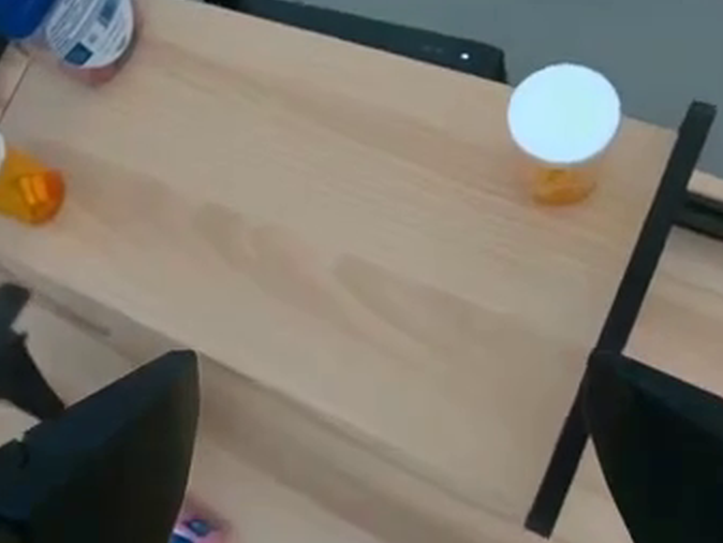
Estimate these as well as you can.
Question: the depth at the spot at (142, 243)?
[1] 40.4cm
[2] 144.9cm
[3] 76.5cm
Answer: 1

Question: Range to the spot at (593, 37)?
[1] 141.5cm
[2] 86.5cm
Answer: 1

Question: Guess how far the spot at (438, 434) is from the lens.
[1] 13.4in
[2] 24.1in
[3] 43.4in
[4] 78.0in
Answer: 1

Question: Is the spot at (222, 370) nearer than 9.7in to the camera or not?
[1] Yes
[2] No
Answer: 2

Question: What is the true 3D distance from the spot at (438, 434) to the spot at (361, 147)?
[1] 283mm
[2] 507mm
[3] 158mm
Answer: 3

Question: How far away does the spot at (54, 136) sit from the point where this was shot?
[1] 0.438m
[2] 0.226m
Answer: 1

